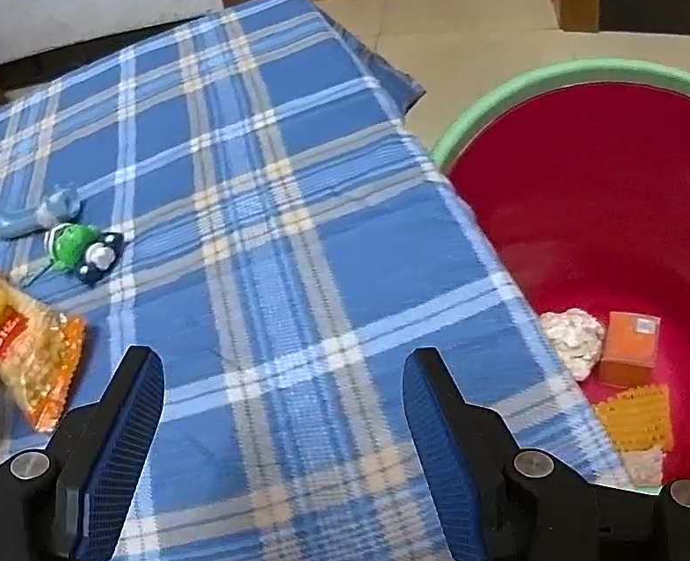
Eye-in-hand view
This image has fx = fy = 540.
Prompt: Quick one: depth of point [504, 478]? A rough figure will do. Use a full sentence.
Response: The z-distance from the camera to point [504, 478] is 3 inches.

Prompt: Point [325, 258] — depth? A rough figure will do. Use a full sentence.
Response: From where the picture was taken, point [325, 258] is about 9 inches away.

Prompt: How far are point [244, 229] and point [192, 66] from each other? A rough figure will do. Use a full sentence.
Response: Going straight from point [244, 229] to point [192, 66] covers 7 inches.

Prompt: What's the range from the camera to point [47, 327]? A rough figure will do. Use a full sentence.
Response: The depth of point [47, 327] is 8 inches.

